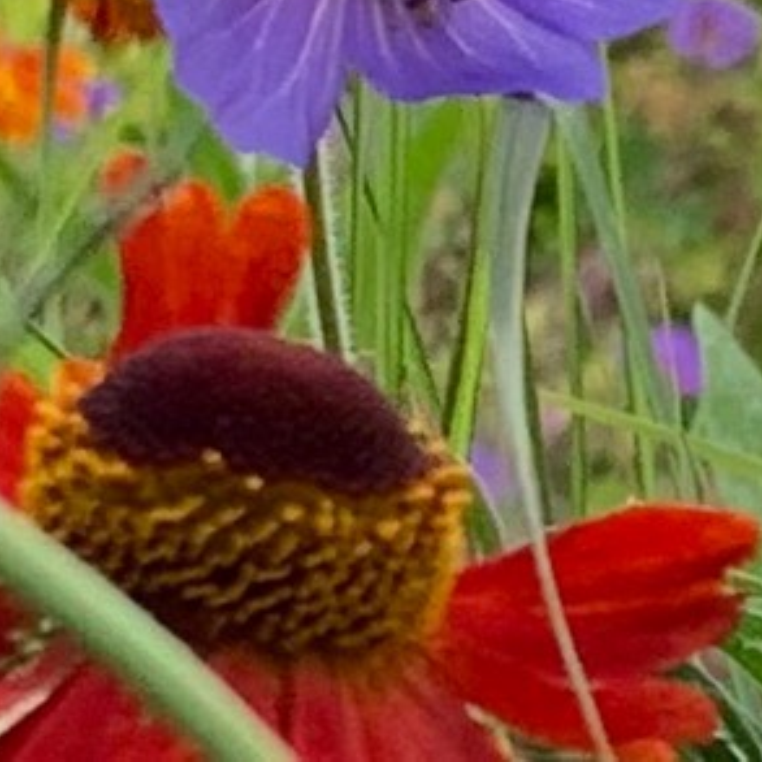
how far the green flower stem seen at (81, 607) from the yellow pollen ring seen at (248, 544)
Report lengths in cm. Answer: 4.4
Camera distance of the green flower stem seen at (81, 607) (cm)? Answer: 19.7
Along whichever side is longest, how long is the yellow pollen ring (cm)? Answer: 2.3
Estimate the distance between the camera and the yellow pollen ring. Report lengths in cm. Answer: 24.1
